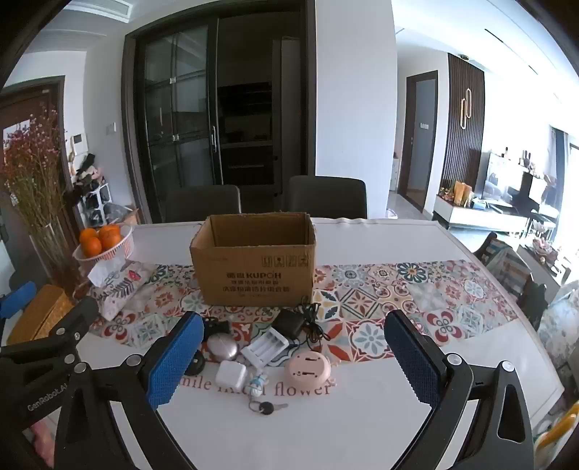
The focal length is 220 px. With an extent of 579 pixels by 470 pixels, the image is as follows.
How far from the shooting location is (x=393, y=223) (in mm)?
801

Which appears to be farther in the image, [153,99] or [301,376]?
[153,99]

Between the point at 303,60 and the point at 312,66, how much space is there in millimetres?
230

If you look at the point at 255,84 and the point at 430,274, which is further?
the point at 255,84

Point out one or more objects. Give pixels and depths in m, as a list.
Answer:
- open cardboard box (253, 264): 0.388 m
- white charger cube (231, 374): 0.296 m
- white battery holder (265, 346): 0.363 m
- silver oval case (223, 348): 0.338 m
- key (267, 407): 0.270 m

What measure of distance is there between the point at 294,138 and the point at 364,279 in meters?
1.429

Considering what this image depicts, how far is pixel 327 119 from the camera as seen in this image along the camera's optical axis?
1329 mm

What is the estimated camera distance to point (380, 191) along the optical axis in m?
1.626

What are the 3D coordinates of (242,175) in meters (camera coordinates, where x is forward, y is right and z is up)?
(2.757, -0.656, 0.966)

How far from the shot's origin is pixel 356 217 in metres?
0.965

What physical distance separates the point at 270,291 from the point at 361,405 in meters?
0.268

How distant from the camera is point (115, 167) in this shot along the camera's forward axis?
55.37 inches

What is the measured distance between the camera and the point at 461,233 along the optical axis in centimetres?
219.5

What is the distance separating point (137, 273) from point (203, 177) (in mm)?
1371

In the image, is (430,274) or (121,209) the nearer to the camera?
(430,274)

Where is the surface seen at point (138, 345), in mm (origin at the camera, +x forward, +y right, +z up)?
(345, -316, -197)

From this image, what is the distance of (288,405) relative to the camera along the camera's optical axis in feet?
0.917

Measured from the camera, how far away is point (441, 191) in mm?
2265
